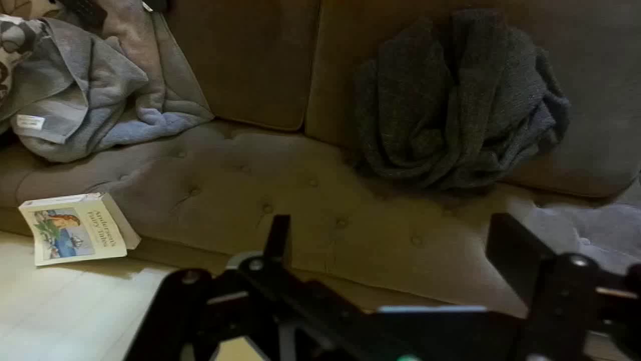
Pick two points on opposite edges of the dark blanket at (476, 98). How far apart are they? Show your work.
Physical size ≈ 40.7 cm
Endpoints: (352, 105), (563, 94)
Size in pixels = √((563 - 352)² + (105 - 94)²) = 211 px
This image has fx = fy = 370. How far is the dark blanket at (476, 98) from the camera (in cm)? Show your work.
Distance from the camera = focal length × physical size / size in pixels = 370 × 40.7 / 211 = 71.4 cm
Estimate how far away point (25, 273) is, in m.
0.714
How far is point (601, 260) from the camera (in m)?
0.728
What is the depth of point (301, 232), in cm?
73.9
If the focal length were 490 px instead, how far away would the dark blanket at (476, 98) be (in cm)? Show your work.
Distance from the camera = focal length × physical size / size in pixels = 490 × 40.7 / 211 = 94.5 cm
